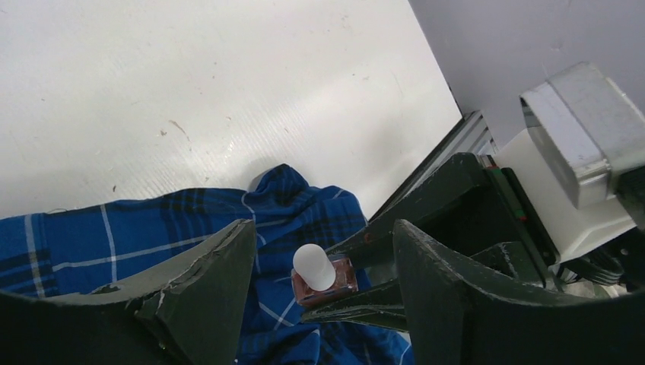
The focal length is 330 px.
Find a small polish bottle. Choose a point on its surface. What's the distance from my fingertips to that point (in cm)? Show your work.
Where the fingertips would meet: pixel (323, 226), depth ≈ 14.9 cm
Small polish bottle: pixel (323, 277), depth ≈ 16.2 cm
Ahead = object depth − fingertip depth = 16.2 − 14.9 = 1.3 cm
Right of the fingertips ≈ 0.0 cm
Down from the fingertips ≈ 2.6 cm
Total distance = √(ahead² + right² + down²) = √(1.3² + 0.0² + 2.6²) = 2.9 cm
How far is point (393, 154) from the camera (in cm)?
52.1
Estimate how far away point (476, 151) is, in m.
0.666
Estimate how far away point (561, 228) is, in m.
0.141
